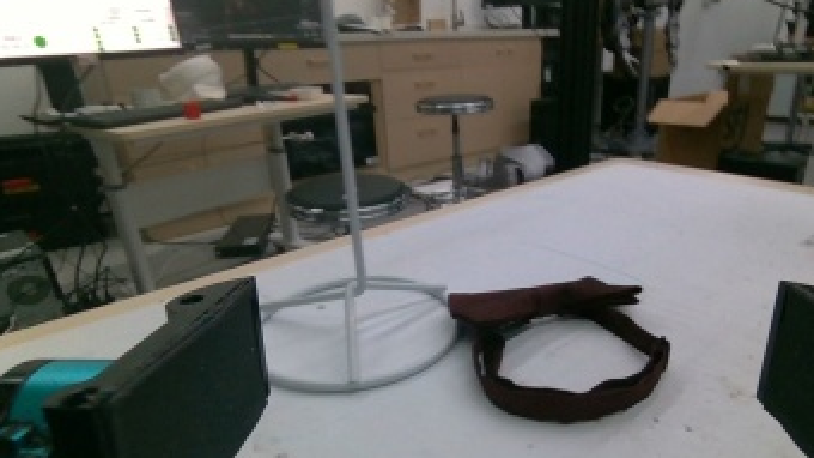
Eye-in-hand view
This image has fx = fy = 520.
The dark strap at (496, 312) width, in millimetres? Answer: Approx. 103 millimetres
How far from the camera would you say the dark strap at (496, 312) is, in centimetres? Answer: Approx. 30.6 centimetres
